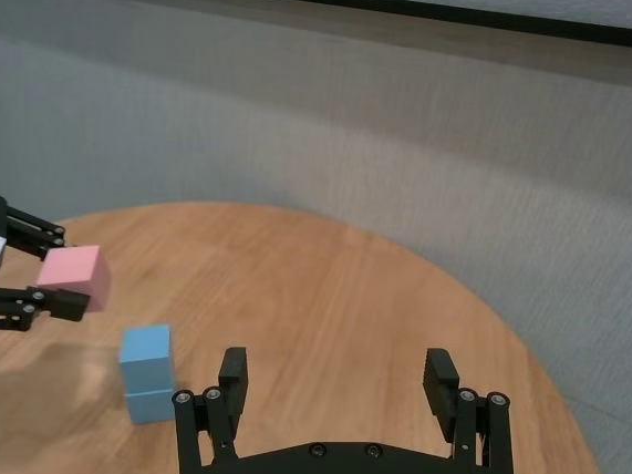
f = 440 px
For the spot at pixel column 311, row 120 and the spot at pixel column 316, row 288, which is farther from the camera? spot at pixel column 311, row 120
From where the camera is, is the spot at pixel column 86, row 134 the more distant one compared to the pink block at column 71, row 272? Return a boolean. true
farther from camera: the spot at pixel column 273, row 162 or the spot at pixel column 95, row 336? spot at pixel column 273, row 162
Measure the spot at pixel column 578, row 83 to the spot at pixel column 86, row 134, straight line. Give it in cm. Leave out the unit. 70.6
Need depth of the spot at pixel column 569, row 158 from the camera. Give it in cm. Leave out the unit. 38.0
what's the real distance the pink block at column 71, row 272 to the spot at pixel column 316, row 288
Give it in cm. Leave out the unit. 22.7
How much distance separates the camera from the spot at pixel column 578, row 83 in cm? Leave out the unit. 35.4
